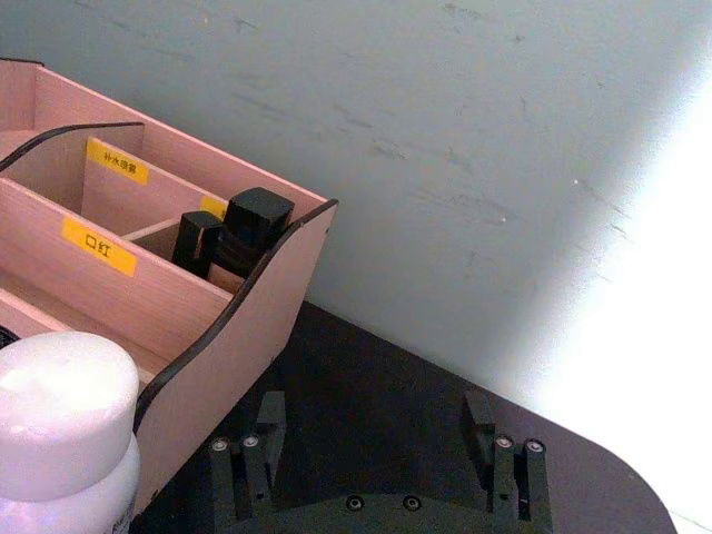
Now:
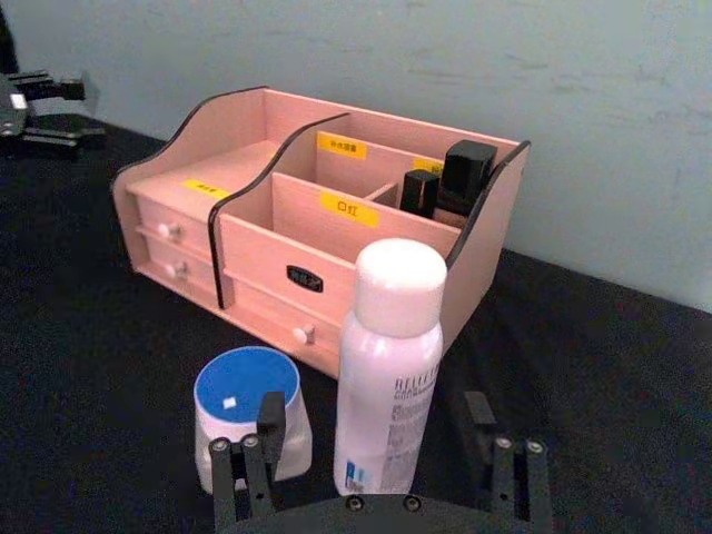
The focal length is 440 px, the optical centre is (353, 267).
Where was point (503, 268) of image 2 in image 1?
[301, 325]
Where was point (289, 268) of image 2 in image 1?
out of view
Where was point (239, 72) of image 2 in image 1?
[20, 36]
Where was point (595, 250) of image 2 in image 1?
[397, 317]
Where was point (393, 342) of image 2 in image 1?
[22, 506]
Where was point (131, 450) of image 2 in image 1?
out of view
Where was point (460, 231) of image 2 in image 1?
[230, 300]
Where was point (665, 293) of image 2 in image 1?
[452, 365]
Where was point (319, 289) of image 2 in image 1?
hidden
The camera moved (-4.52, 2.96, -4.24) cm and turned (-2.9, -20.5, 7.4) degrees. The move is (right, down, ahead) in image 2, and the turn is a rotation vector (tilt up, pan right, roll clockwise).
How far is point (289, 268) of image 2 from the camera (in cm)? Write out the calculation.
In image 1: out of view, so can't triangulate
Estimated depth ≈ 29.2 cm
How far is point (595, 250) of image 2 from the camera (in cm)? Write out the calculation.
In image 1: (397, 317)
Lens distortion: small
Corrected for the turn = (397, 317) rotated by (2.9, 20.5, -7.4) degrees = (574, 281)
Shift in y = 281 - 250 = 31 px
Pixels from centre = 281 - 267 = 14 px
Depth = (focal length · move down - pixels from centre · move ahead) / shift = (440 · 2.96 - 14 · (-4.24)) / 31 = (1302.4 - (-59.36)) / 31 = 1361.76 / 31 = 43.9 cm
